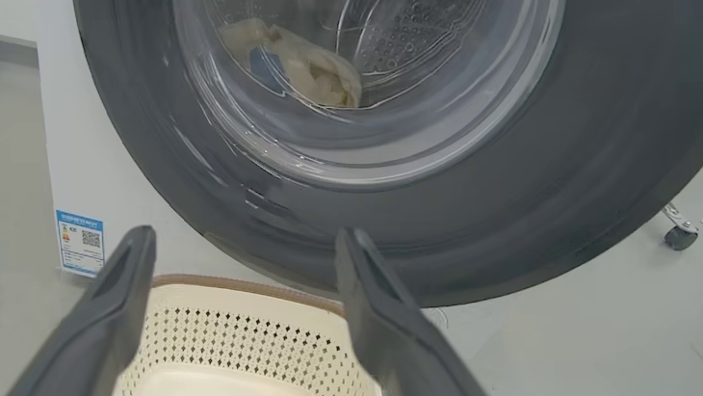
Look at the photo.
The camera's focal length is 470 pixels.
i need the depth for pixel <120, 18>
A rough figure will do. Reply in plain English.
It's roughly 39 centimetres from the lens.
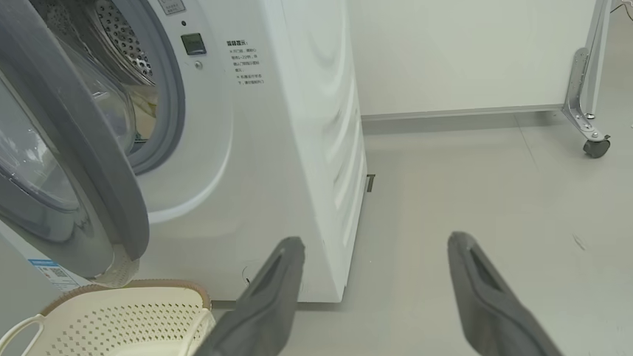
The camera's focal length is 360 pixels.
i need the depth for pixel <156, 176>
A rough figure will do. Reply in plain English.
It's roughly 57 centimetres from the lens.
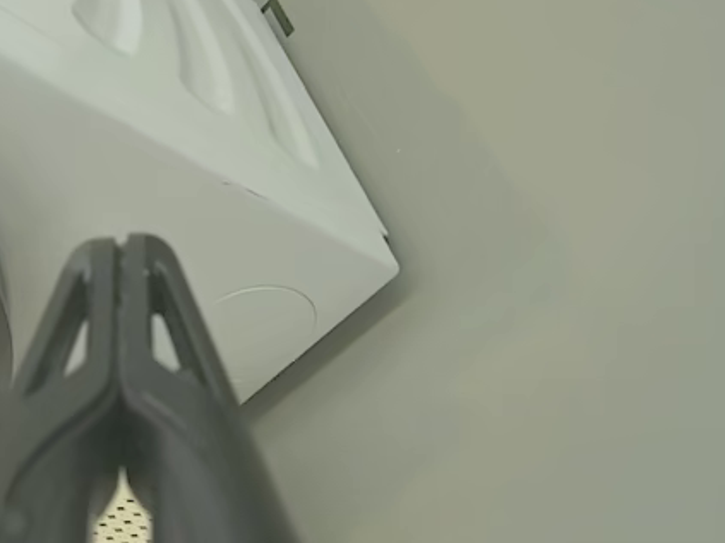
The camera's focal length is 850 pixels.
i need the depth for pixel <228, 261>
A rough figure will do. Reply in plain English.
It's roughly 48 centimetres from the lens.
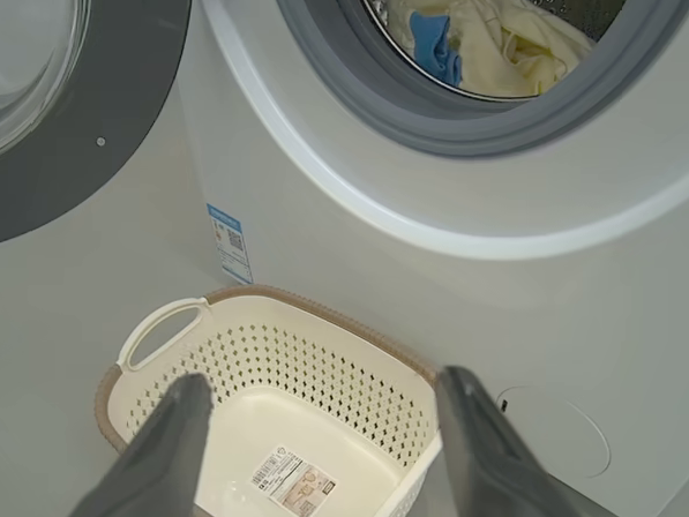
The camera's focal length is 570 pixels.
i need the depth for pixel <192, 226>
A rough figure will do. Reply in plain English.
It's roughly 93 centimetres from the lens.
